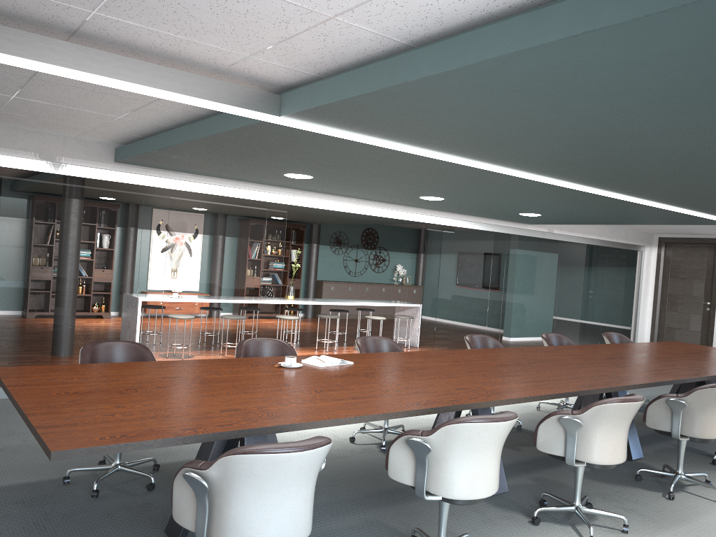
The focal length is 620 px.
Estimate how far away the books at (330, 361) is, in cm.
381.3
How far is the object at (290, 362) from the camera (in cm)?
359.7
